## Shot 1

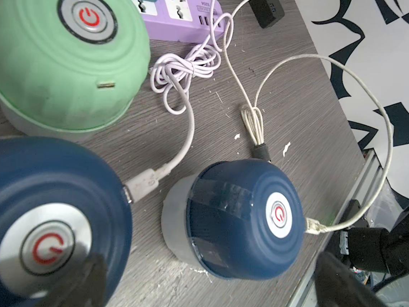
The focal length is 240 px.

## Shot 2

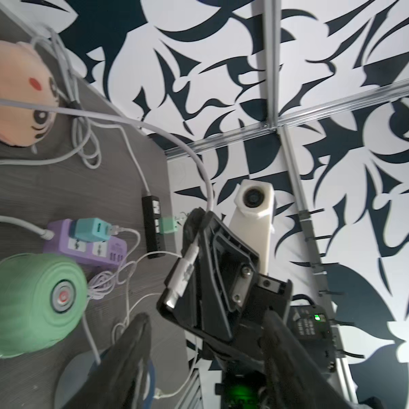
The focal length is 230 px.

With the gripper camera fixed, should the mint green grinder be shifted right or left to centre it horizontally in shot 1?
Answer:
Right.
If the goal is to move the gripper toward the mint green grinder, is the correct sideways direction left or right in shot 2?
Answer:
Left.
